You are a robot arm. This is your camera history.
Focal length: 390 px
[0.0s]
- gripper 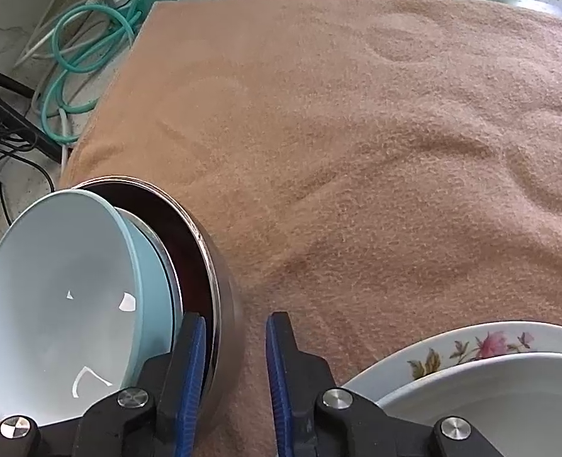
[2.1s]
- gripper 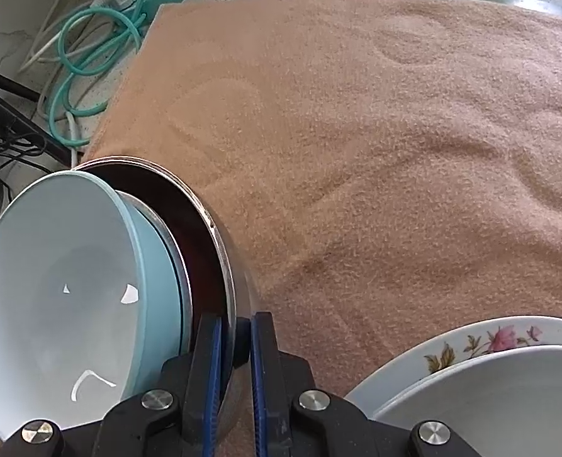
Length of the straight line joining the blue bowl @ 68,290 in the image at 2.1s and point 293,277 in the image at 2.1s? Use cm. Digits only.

11.5

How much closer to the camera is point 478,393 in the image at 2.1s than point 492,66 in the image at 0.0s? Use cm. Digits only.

7.6

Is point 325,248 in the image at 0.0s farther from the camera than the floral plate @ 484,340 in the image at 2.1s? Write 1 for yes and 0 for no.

1

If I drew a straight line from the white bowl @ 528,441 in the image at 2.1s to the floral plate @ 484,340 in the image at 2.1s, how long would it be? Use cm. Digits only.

5.9

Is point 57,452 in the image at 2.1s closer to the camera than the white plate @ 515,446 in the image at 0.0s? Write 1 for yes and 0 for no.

1

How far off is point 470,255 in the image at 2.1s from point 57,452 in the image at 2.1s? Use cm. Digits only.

19.2

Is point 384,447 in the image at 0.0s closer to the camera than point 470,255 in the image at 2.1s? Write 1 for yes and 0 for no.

1

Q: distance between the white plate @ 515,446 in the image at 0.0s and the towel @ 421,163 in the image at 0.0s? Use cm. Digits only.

15.0

